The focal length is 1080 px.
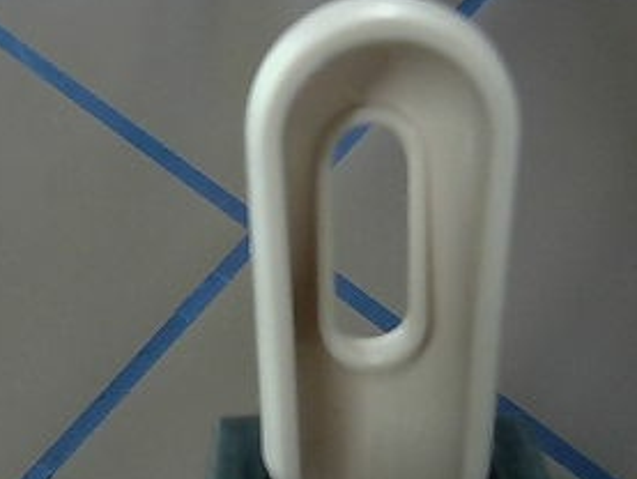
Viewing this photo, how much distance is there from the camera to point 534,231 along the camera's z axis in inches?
20.25

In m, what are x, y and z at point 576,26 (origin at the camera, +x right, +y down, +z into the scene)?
(0.134, -0.111, 0.562)

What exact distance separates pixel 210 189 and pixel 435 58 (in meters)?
0.414

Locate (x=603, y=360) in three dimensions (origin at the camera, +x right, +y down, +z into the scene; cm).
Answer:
(12.8, 5.4, 48.7)

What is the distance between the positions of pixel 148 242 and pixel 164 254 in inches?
0.40

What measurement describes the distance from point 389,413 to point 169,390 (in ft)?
1.155

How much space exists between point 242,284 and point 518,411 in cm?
13.8

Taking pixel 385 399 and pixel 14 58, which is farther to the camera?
pixel 14 58

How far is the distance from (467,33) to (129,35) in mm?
472

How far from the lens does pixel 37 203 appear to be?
52.7cm

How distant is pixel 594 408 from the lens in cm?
47.8

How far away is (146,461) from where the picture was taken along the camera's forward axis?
18.66 inches

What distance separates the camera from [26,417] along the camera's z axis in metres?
0.484

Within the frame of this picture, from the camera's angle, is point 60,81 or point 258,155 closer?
point 258,155

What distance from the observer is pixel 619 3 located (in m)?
0.567

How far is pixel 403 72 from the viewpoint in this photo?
123 millimetres

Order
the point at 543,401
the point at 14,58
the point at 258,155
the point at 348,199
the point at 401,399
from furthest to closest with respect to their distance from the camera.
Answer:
1. the point at 14,58
2. the point at 348,199
3. the point at 543,401
4. the point at 401,399
5. the point at 258,155

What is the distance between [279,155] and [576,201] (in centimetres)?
41.6

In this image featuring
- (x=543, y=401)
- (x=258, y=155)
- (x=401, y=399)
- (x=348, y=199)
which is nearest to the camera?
(x=258, y=155)

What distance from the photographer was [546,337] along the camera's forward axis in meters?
0.492

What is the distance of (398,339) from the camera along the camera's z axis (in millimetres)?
143

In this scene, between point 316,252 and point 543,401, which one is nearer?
point 316,252

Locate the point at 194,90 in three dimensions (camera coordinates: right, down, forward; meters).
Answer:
(-0.064, -0.077, 0.552)
